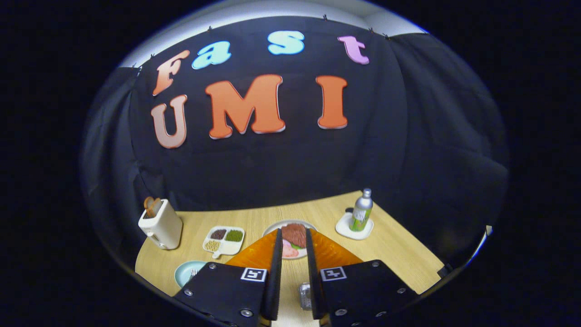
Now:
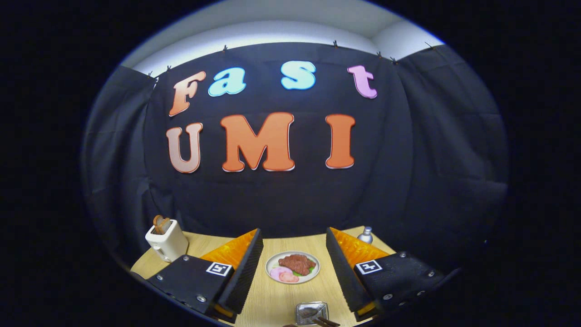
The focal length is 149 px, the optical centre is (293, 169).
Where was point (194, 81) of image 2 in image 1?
[177, 60]
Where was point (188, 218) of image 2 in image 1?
[180, 197]
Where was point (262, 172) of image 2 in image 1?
[251, 136]
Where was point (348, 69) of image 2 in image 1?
[339, 38]
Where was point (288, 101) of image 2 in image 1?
[276, 64]
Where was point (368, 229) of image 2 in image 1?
[368, 191]
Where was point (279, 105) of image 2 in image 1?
[266, 68]
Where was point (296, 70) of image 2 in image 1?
[284, 38]
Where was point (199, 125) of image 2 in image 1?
[184, 97]
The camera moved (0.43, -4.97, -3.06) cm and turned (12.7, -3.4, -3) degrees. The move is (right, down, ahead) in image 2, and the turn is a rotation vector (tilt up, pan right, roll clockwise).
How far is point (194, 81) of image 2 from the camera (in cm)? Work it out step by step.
Match in image 1: (177, 60)
Lens distortion: too large to triangulate
Depth ≈ 58.9 cm
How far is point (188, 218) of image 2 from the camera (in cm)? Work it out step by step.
Match in image 1: (180, 197)
Lens distortion: too large to triangulate
Depth ≈ 80.7 cm
